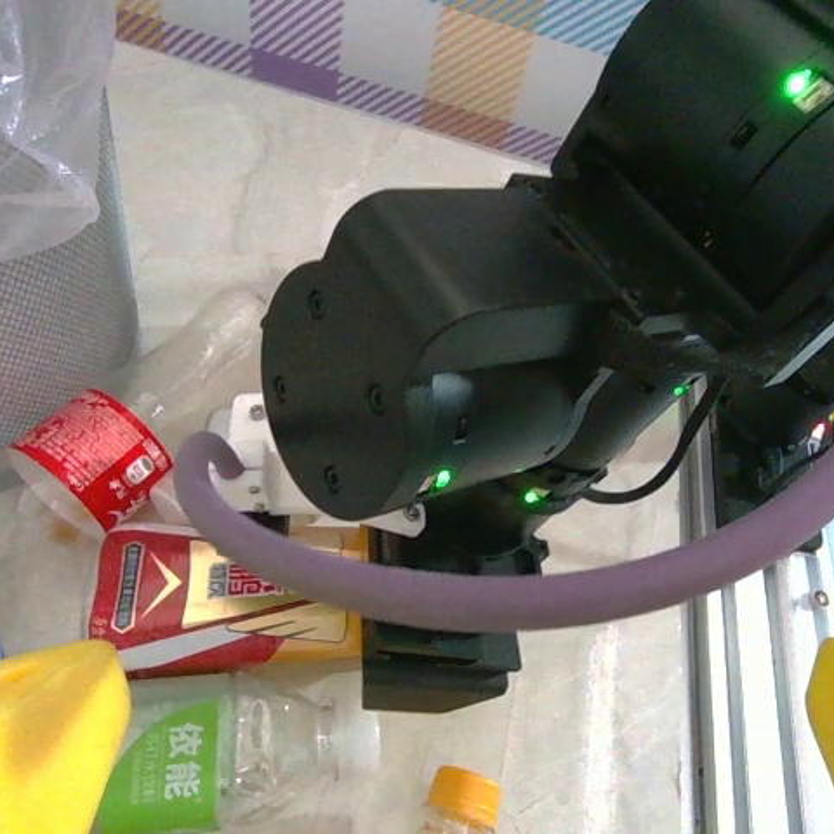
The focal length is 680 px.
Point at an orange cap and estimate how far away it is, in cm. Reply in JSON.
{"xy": [468, 798], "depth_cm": 28.1}
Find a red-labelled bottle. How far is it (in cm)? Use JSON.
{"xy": [89, 456], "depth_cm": 31.3}
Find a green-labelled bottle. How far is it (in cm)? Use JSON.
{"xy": [212, 765], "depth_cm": 25.8}
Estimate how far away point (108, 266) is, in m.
0.334
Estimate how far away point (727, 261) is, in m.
0.157
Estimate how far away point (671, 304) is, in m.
0.154
